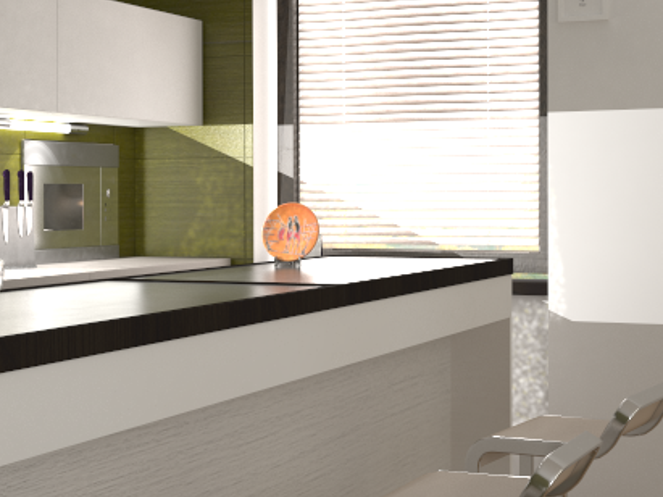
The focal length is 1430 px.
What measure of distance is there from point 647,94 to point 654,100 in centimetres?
3

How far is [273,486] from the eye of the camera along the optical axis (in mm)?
3553

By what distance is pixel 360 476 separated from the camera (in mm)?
4085

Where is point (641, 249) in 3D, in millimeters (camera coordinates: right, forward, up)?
(1099, 5106, -2)

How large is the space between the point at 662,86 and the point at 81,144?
223 cm

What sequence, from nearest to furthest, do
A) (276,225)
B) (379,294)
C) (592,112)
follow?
(379,294) < (276,225) < (592,112)

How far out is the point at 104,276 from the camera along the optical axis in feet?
16.3

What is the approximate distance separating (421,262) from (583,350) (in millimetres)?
944

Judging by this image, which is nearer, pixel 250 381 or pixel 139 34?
pixel 250 381

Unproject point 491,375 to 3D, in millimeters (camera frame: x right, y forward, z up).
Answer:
(529, 4777, -419)

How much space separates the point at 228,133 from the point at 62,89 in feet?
3.47

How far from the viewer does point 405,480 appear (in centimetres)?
443

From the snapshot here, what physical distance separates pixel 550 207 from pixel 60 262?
187cm

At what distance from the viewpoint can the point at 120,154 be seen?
592 cm

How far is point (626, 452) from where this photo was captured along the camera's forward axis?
16.9 feet

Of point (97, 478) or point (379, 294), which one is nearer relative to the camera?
point (97, 478)

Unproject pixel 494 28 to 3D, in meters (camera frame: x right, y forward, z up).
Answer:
(0.64, 5.59, 0.86)

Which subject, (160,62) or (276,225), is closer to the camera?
(276,225)

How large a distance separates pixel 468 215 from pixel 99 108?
4.99 feet

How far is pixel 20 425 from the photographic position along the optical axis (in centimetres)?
222

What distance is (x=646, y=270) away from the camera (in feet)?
16.7

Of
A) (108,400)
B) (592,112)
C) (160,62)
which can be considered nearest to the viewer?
(108,400)

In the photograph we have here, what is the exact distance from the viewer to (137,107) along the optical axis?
5.40 meters
